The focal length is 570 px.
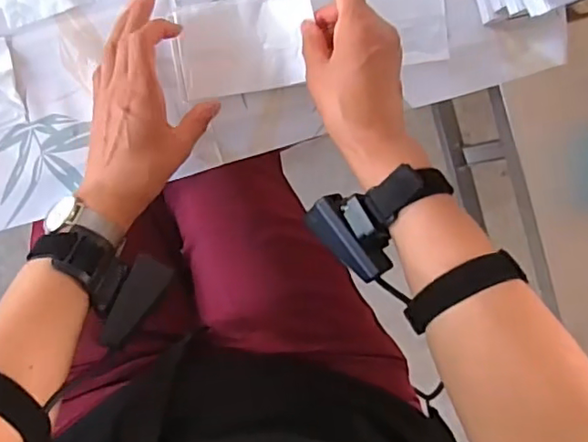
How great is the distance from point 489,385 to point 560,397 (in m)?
0.04

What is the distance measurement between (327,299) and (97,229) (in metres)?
0.23

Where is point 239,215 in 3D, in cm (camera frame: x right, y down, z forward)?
(-5.3, -0.7, 52.2)

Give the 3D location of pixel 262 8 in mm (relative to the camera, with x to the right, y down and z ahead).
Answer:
(-31, -192, 504)

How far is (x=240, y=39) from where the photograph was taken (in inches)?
19.94

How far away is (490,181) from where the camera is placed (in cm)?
82.4

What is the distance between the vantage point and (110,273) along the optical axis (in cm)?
41.4

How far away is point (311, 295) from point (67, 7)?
1.116 ft

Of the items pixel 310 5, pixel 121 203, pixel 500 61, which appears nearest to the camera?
pixel 121 203

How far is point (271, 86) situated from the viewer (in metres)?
0.51

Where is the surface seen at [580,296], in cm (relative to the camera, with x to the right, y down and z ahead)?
(29.8, 7.6, 65.5)

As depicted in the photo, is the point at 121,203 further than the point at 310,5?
No

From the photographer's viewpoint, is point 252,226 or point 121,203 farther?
point 252,226

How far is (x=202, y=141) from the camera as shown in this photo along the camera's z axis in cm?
51.7

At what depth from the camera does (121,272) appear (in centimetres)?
41.7

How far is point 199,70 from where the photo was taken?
50.2 centimetres

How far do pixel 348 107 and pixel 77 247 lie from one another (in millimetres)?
216

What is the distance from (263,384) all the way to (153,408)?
85mm

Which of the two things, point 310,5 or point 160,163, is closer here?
point 160,163

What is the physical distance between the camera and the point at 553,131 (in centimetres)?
66.9

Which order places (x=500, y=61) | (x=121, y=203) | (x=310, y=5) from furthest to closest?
(x=500, y=61) > (x=310, y=5) > (x=121, y=203)

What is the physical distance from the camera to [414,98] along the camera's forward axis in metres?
0.55

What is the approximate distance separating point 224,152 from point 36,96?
0.18 metres
